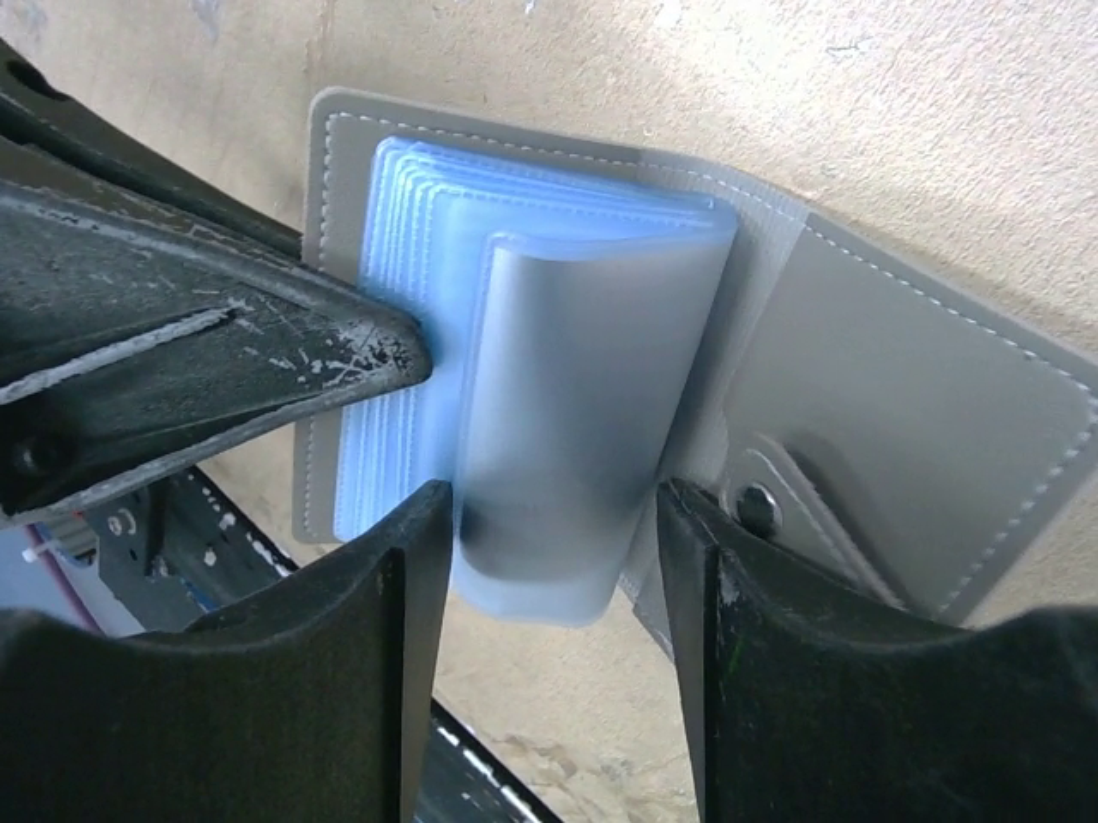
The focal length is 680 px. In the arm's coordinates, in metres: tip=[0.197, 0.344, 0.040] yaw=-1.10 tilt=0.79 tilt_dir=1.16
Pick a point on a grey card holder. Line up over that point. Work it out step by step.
Grey card holder: pixel (913, 429)
Spot straight below the gripper: (555, 492)
Error right in the picture: about 0.067 m
Error up in the picture: about 0.024 m
Picture right, in the arm's axes = (cos(yaw), sin(yaw)) = (cos(-1.10), sin(-1.10)) = (0.454, -0.891)
Picture up, in the arm's axes = (-sin(yaw), cos(yaw)) = (0.891, 0.454)
Move = error right * picture right + error up * picture up = 0.067 * (0.454, -0.891) + 0.024 * (0.891, 0.454) = (0.052, -0.049) m
Goal = tip + move = (0.197, 0.344) + (0.052, -0.049) = (0.249, 0.295) m
Distance to move = sqrt(0.052^2 + (-0.049)^2) = 0.071 m
Lined up before moving (within 0.02 m)? 0.071 >= 0.02, so no
